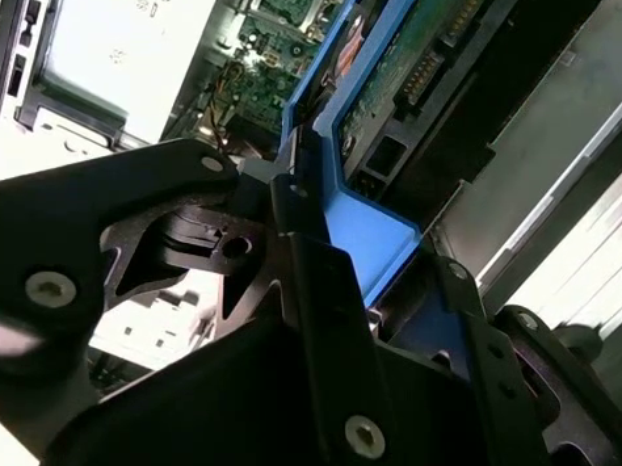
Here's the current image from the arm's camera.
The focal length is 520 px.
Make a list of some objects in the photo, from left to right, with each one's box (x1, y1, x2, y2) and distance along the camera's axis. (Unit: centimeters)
1. green circuit board: [230, 64, 299, 134], 45.1 cm
2. green circuit board: [238, 17, 319, 77], 43.3 cm

